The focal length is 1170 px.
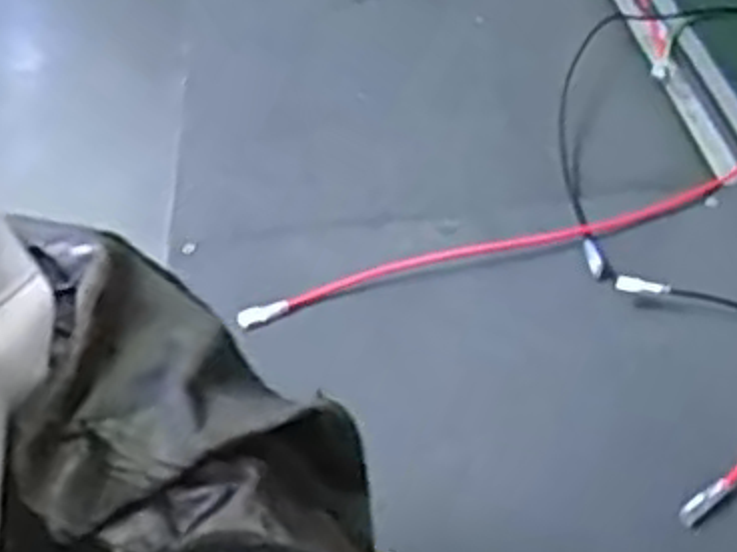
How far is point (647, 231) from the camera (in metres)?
0.60

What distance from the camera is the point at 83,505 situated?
10.77 inches

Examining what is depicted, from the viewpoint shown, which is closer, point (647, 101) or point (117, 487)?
point (117, 487)

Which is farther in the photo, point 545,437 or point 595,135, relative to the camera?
point 595,135

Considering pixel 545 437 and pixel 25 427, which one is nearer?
pixel 25 427

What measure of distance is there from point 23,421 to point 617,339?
345mm

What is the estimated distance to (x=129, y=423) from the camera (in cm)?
28.3

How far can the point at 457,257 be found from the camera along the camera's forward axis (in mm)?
597

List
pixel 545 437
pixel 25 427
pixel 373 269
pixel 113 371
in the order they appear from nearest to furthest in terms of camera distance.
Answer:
pixel 25 427 → pixel 113 371 → pixel 545 437 → pixel 373 269

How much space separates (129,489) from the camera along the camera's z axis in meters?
0.28

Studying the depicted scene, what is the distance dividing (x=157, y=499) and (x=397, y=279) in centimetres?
32.5

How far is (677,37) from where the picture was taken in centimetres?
76.3

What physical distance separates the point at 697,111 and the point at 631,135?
0.140ft

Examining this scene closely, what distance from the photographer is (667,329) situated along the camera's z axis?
548 mm

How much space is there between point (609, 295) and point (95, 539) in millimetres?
346

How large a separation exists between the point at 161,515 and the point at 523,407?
0.29m

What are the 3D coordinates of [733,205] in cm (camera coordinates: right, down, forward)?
(19.7, -3.8, 62.4)

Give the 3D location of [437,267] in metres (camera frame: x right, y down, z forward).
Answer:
(0.035, -0.005, 0.597)

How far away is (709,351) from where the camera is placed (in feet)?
1.73

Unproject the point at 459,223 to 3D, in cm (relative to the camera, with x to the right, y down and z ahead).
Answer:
(4.7, -2.7, 60.6)

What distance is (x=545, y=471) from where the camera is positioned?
1.707 ft

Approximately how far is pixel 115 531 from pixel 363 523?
0.253ft

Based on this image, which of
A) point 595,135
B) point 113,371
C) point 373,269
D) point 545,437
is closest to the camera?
point 113,371
